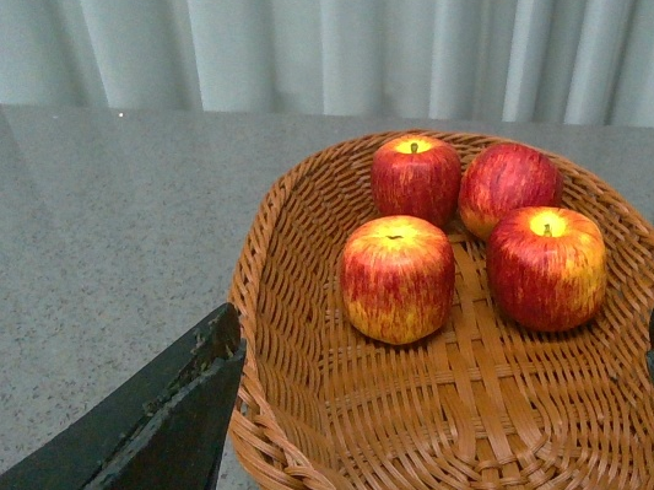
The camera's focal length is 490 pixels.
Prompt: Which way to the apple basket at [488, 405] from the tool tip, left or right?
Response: right

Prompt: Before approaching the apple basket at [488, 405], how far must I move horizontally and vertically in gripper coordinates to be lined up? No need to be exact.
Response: 4 centimeters right / 14 centimeters down

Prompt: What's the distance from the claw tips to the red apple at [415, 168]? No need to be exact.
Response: approximately 24 centimeters

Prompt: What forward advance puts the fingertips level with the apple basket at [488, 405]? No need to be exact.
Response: approximately 9 centimeters

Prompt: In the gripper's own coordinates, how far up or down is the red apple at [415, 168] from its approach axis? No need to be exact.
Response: 8 centimeters down

